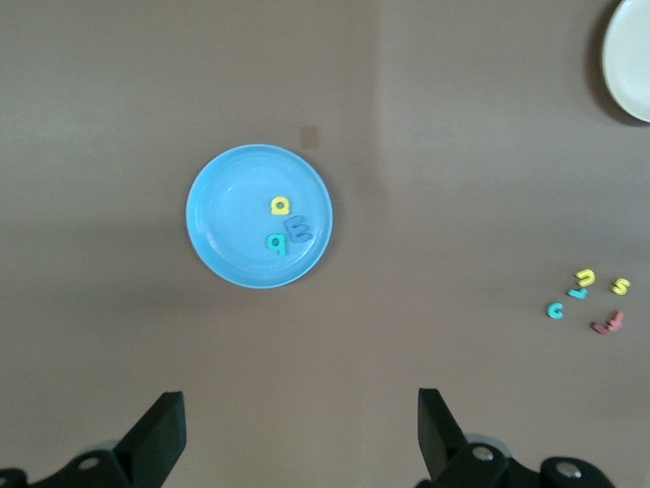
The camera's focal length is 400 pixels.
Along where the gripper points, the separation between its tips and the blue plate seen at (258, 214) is 39.7 cm.
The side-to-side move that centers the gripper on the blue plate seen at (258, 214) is 8.8 cm left.
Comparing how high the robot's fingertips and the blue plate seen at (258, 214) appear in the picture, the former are lower.
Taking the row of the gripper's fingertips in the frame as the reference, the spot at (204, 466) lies below it.
